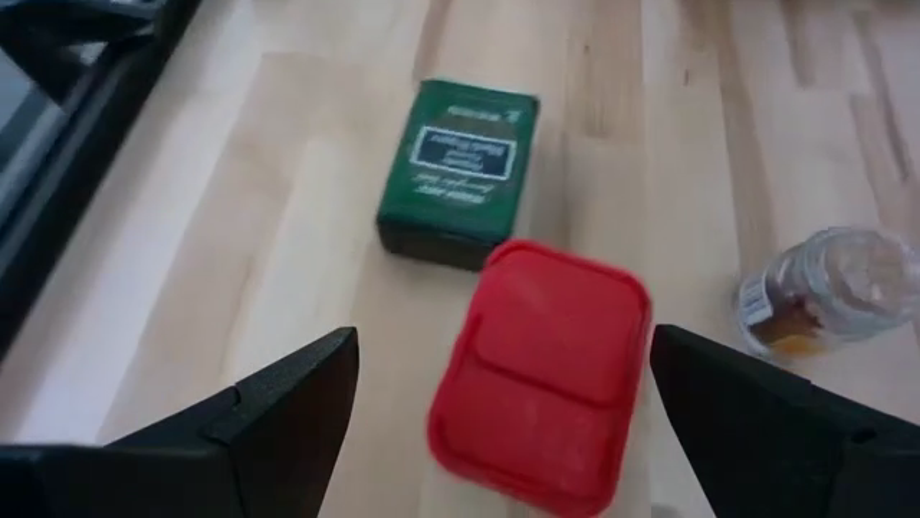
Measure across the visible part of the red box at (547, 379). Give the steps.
Real span ~ 4.6 cm
Opposite edges: (455, 350), (633, 406)
Apparent span = sqrt((633 - 455)**2 + (406 - 350)**2) = 187 px
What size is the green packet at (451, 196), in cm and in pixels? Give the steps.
Real span ~ 8.4 cm
Opposite edges: (435, 261), (478, 88)
Apparent span = sqrt((478 - 435)**2 + (261 - 88)**2) = 178 px
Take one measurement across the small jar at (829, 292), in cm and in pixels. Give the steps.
Real span ~ 3.9 cm
Opposite edges: (813, 236), (844, 341)
Apparent span = sqrt((844 - 813)**2 + (341 - 236)**2) = 109 px
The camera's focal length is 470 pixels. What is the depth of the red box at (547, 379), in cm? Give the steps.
Distance from the camera = focal length * real span / apparent span = 470 * 4.6 / 187 = 11.6 cm
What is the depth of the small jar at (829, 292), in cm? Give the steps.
Distance from the camera = focal length * real span / apparent span = 470 * 3.9 / 109 = 16.8 cm
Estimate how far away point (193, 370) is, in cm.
19.4
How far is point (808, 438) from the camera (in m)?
0.064
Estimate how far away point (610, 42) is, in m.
0.276
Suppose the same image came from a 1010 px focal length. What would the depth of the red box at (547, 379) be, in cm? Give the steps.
Distance from the camera = focal length * real span / apparent span = 1010 * 4.6 / 187 = 24.8 cm
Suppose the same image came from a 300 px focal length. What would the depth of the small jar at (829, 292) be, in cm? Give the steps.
Distance from the camera = focal length * real span / apparent span = 300 * 3.9 / 109 = 10.7 cm
